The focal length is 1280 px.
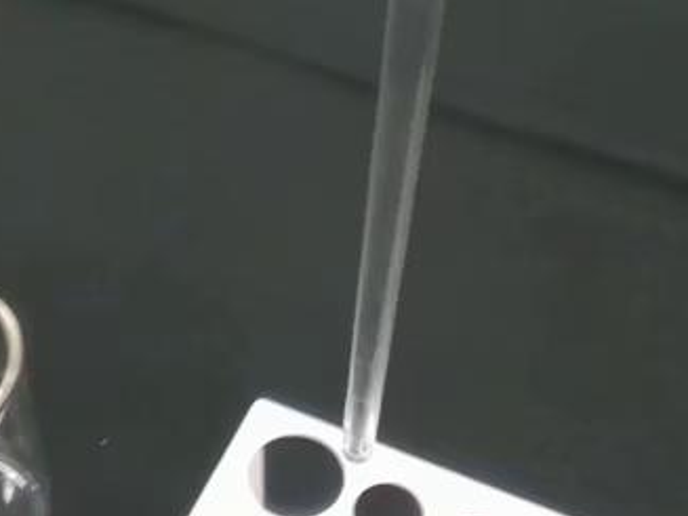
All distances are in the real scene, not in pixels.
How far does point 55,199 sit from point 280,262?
110 mm

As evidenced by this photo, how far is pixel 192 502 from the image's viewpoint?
49.2 cm

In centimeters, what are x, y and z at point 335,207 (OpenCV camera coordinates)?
(-0.4, -2.3, 59.2)

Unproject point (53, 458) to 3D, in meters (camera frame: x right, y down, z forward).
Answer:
(-0.113, 0.078, 0.504)

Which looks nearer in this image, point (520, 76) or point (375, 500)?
point (375, 500)

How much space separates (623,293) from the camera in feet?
1.859

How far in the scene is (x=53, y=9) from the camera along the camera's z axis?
26.59 inches

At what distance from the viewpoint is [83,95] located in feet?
2.080

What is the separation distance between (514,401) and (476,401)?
1.6cm

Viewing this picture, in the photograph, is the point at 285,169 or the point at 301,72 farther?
the point at 301,72

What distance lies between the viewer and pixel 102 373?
20.79 inches

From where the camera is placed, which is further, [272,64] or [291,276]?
[272,64]

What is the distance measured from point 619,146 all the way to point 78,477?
30.3cm

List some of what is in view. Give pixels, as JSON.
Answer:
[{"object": "rod", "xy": [396, 171]}]

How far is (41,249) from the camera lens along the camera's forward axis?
1.868 feet

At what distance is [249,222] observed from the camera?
23.01 inches

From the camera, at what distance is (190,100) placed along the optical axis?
635 millimetres

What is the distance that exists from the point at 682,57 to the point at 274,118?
21.7 cm
